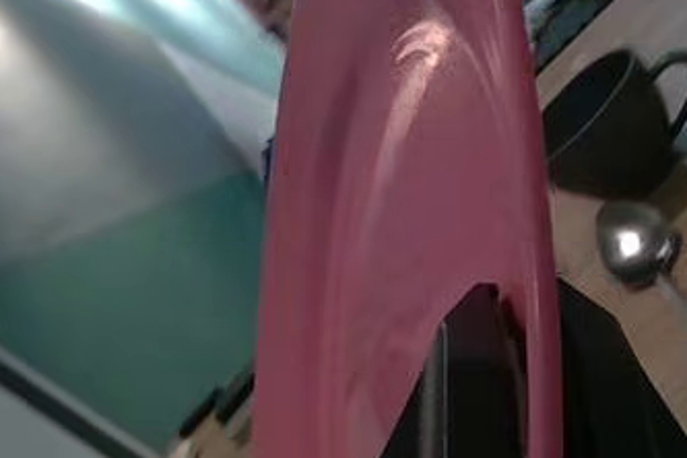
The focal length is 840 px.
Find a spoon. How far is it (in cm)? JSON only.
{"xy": [636, 238], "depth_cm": 42.2}
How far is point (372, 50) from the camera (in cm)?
18.6
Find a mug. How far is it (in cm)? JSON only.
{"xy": [609, 131], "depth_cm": 44.8}
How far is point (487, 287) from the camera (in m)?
0.106
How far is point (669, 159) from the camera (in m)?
0.481
